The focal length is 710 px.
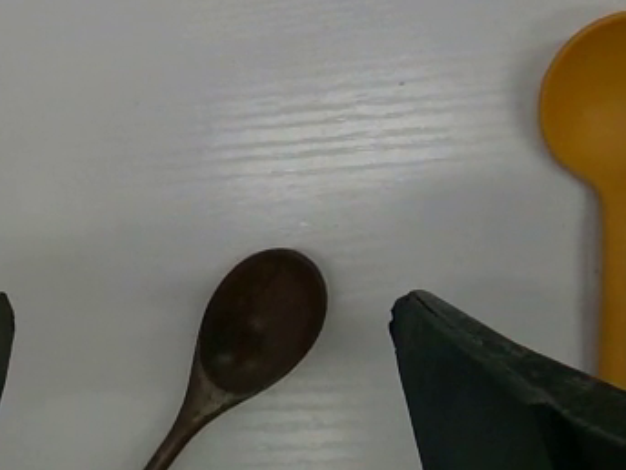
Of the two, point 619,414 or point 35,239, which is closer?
point 619,414

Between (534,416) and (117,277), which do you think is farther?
(117,277)

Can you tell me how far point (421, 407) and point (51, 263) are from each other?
14.3 cm

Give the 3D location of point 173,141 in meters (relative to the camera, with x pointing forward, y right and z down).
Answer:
(0.221, -0.044, -0.030)

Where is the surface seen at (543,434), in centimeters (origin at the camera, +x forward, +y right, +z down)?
(8.5, 2.6, 2.3)

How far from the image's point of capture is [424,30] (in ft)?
0.683

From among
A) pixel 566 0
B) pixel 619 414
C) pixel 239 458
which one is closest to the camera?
pixel 619 414

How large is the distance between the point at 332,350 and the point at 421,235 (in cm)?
4.3

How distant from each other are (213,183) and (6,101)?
0.256 ft

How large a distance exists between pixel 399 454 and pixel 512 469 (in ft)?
0.420

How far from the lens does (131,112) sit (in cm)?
22.3

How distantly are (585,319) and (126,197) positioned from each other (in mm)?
140

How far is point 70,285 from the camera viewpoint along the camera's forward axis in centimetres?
22.9

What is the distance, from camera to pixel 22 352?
0.233 meters

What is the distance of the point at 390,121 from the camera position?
211 millimetres

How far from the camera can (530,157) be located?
0.206 m

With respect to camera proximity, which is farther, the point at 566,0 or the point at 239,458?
the point at 239,458

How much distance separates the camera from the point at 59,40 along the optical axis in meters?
0.224

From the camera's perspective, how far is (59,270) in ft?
0.753

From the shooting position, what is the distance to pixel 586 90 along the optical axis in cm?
19.4

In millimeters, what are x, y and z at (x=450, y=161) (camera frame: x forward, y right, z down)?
(210, 39, -21)

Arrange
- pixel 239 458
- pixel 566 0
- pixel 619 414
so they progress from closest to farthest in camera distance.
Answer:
pixel 619 414, pixel 566 0, pixel 239 458

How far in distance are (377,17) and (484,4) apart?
0.097 ft
